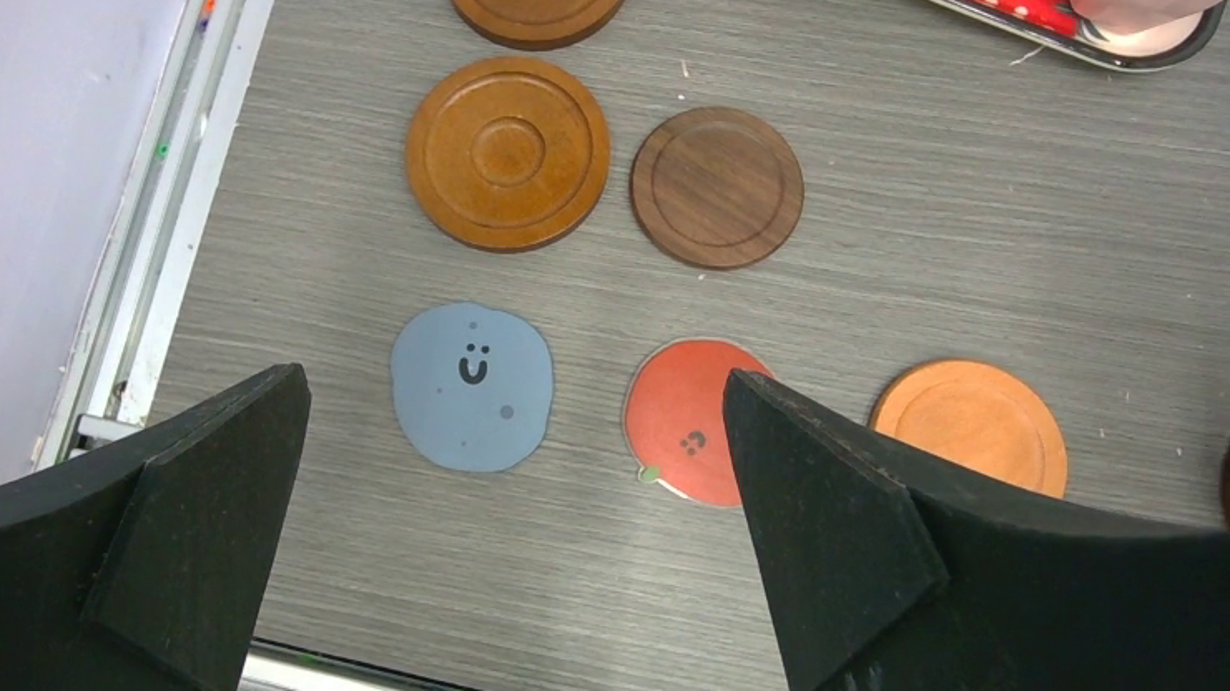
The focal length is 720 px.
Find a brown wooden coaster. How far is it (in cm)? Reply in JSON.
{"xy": [509, 135], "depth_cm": 38.6}
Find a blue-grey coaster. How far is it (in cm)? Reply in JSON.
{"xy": [471, 357], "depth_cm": 36.7}
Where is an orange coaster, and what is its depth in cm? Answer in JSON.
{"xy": [959, 407], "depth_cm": 34.3}
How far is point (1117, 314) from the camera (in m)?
0.354
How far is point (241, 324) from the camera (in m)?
0.379
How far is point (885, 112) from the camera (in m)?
0.384
